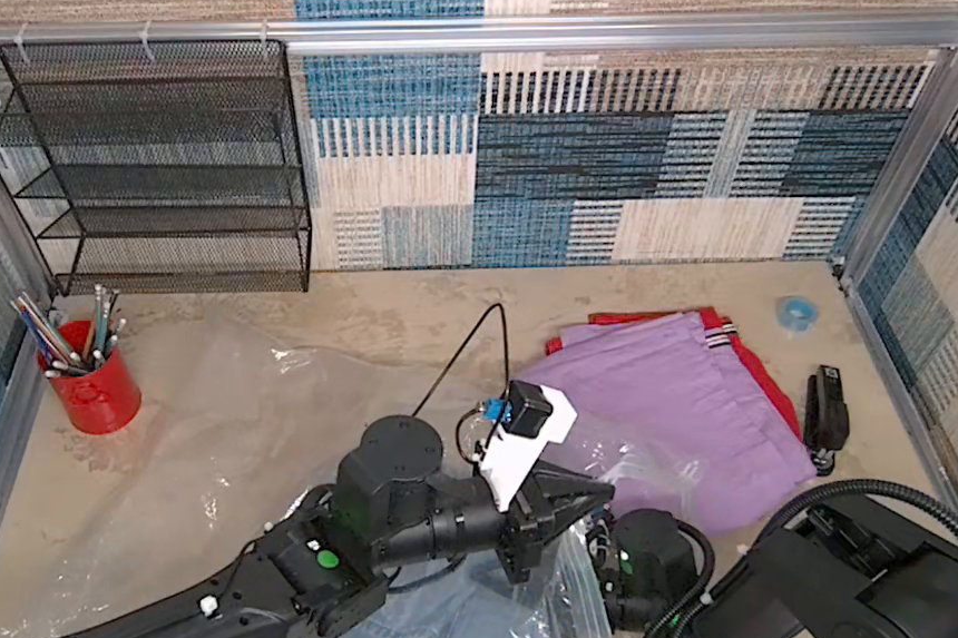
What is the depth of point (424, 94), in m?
1.05
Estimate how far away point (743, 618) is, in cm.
65.2
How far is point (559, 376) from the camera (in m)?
1.05
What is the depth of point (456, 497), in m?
0.63
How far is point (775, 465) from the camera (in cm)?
93.8
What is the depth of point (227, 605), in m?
0.53
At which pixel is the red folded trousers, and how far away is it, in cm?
(714, 324), 111.2 cm
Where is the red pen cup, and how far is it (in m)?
(99, 396), 1.015 m
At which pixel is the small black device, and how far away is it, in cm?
(824, 431), 100.1 cm
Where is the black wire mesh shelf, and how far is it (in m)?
(148, 165), 1.118 m
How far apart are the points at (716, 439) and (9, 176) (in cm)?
95.9
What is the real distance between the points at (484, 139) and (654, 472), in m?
0.51
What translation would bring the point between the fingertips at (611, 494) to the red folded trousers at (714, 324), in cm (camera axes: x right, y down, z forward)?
23.6, -15.4, 43.4
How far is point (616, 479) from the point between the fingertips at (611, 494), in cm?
1.3
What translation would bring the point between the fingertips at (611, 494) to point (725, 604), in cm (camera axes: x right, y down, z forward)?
8.8, 8.4, -1.2
